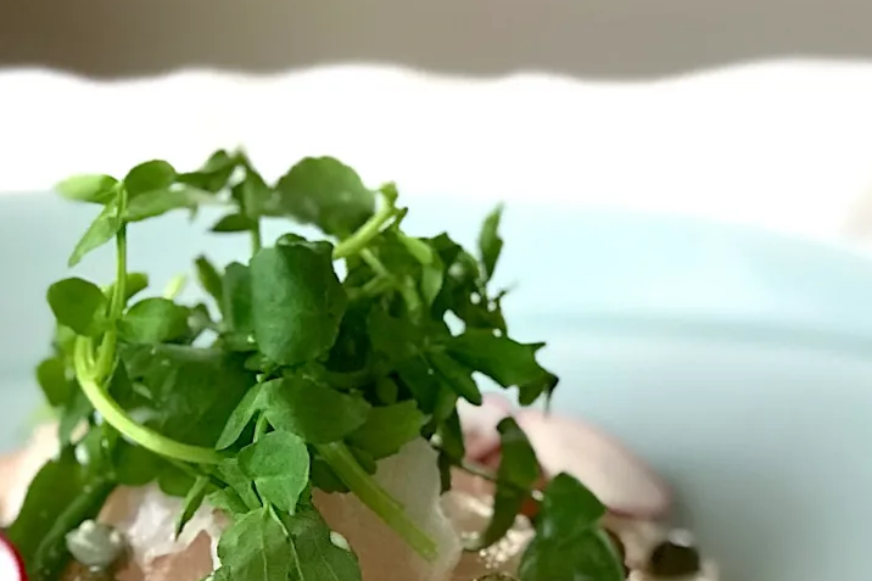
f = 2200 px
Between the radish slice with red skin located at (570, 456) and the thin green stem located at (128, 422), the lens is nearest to the thin green stem.
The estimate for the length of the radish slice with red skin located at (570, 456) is 35mm.
